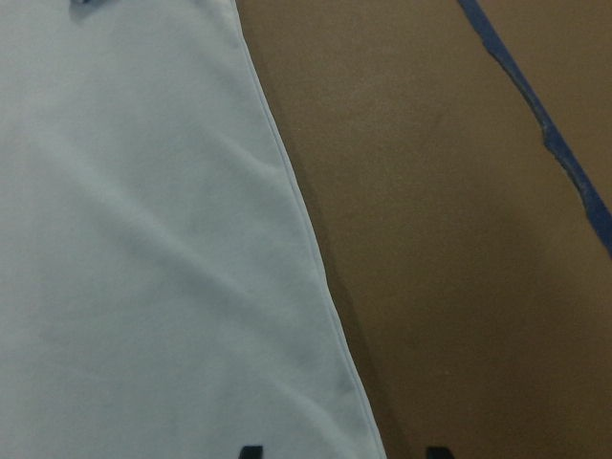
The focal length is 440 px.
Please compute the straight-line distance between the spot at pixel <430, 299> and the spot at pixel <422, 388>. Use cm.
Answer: It comes to 3.7 centimeters.
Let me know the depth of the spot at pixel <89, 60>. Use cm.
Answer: 28.8 centimeters.
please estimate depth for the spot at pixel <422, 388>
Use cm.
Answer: It's 17.9 centimeters away.
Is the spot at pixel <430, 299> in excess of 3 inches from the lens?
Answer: yes
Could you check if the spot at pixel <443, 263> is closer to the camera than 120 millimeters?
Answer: no
